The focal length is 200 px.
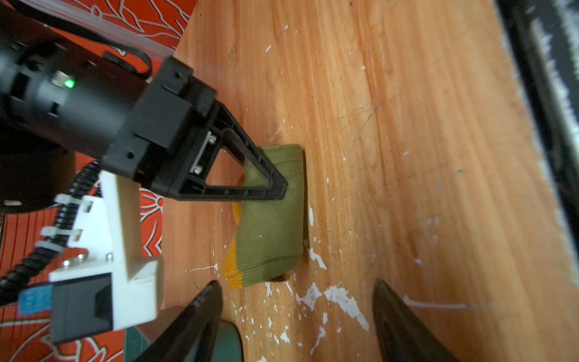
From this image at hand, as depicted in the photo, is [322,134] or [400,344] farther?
[322,134]

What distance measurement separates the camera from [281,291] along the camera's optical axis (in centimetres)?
20.2

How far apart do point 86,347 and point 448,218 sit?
2.463 ft

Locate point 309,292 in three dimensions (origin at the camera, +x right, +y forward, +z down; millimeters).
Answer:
(13, 176, 96)

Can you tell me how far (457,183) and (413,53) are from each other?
0.260 ft

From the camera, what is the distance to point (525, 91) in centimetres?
9.3

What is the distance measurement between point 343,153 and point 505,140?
0.290ft

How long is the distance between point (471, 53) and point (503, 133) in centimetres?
4.3

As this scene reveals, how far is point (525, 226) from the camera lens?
0.090m

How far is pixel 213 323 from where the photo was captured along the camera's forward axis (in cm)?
8.8

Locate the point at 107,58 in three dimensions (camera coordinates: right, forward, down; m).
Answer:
(-0.114, 0.124, -0.066)

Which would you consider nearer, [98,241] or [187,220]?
[98,241]

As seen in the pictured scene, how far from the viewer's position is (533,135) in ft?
0.295

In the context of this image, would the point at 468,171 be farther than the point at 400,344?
Yes

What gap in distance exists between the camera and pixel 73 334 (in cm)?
10.1

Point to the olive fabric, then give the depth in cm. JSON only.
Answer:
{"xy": [272, 219], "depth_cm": 15.7}

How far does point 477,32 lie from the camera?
4.16 inches

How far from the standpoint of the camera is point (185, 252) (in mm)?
420
